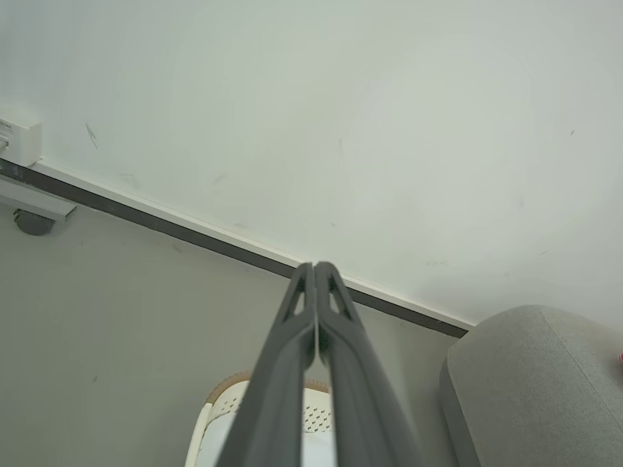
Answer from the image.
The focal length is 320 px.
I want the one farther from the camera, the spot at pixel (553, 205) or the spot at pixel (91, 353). The spot at pixel (553, 205).
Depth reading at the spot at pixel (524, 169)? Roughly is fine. Roughly 67 cm.
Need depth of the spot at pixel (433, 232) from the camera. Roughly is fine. Roughly 76 cm.
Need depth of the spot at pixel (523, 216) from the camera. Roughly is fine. Roughly 73 cm.
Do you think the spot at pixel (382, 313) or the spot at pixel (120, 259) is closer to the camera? The spot at pixel (120, 259).
